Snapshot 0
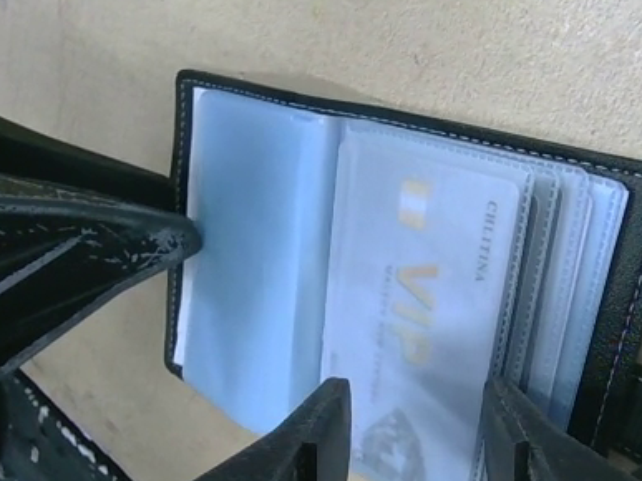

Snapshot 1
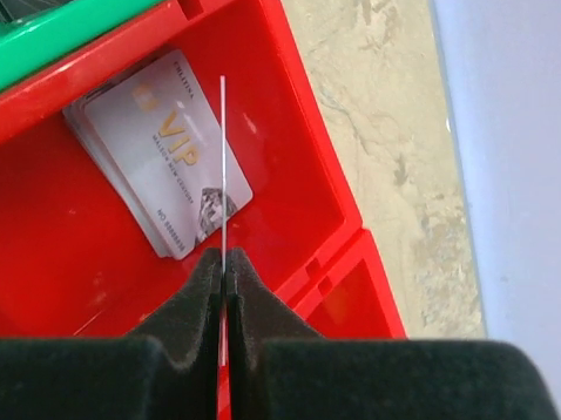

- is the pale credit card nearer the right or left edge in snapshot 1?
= left
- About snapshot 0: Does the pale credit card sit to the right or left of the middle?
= right
